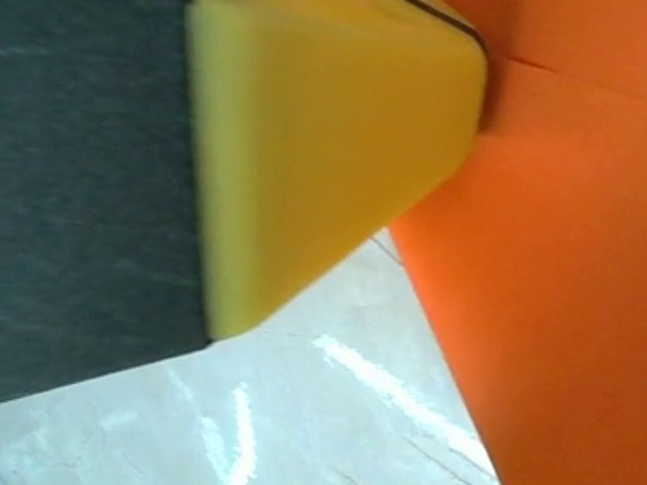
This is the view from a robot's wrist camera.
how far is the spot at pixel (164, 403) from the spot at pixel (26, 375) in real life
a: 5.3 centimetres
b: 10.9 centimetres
b
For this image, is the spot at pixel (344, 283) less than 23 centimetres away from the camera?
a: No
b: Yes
b
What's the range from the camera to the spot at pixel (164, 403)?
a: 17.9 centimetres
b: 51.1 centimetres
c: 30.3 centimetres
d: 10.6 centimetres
a
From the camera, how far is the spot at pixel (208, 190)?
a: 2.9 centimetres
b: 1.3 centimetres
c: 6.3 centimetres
c
